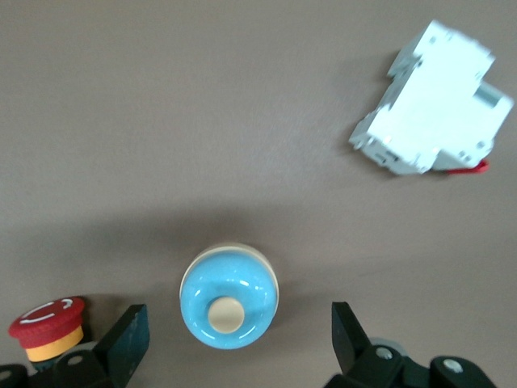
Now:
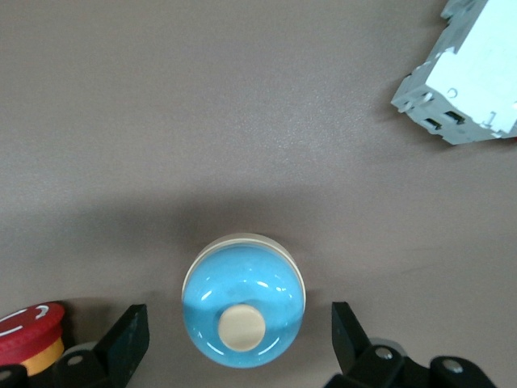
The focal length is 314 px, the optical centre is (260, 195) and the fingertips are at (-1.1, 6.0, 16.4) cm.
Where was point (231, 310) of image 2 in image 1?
[218, 302]
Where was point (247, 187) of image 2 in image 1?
[234, 205]
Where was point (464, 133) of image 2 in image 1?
[401, 167]
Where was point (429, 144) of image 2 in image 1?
[379, 173]
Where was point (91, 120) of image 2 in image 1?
[109, 150]
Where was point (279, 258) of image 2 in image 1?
[257, 263]
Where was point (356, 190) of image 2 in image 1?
[321, 209]
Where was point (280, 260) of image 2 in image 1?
[258, 265]
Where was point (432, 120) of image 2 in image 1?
[380, 156]
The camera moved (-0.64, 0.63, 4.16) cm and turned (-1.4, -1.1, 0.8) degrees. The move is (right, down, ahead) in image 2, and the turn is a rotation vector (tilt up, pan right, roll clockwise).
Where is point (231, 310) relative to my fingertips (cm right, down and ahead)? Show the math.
Match in image 1: (218, 302)
Lens distortion: small
Without the rotation = (218, 302) rotated by (1.4, 1.1, -0.8) degrees = (226, 294)
Disparity in y = 294 - 310 = -16 px
Pixels from centre = 294 - 195 = 99 px
Depth = (focal length × move down - pixels from centre × move ahead) / disparity = (314 × 0.63 - 99 × 4.16) / (-16) = (197.82 - 411.84) / (-16) = -214.02 / (-16) = 13.4 cm
Right of the camera = (x - centre x) × depth / focal length = (231 - 260) × 13.4 / 314 = -1.2 cm
Down from the camera = (y - centre y) × depth / focal length = (310 - 195) × 13.4 / 314 = 4.9 cm
Offset = (right, down, depth) - fingertips = (-1.2, 4.9, 13.4) - (-1.1, 6.0, 16.4) = (-0.1, -1.1, -3.0) cm
If I closed now, would that point be between the fingertips? maybe
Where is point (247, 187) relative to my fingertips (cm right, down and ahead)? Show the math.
Match in image 1: (234, 205)
Lens distortion: small
Without the rotation = (234, 205) rotated by (1.4, 1.1, -0.8) degrees = (240, 198)
Disparity in y = 198 - 187 = 11 px
Pixels from centre = 198 - 195 = 3 px
Depth = (focal length × move down - pixels from centre × move ahead) / disparity = (314 × 0.63 - 3 × 4.16) / 11 = (197.82 - 12.48) / 11 = 185.34 / 11 = 16.8 cm
Right of the camera = (x - centre x) × depth / focal length = (247 - 260) × 16.8 / 314 = -0.7 cm
Down from the camera = (y - centre y) × depth / focal length = (187 - 195) × 16.8 / 314 = -0.4 cm
Offset = (right, down, depth) - fingertips = (-0.7, -0.4, 16.8) - (-1.1, 6.0, 16.4) = (0.4, -6.4, 0.4) cm
If I closed now, would that point be between the fingertips? no
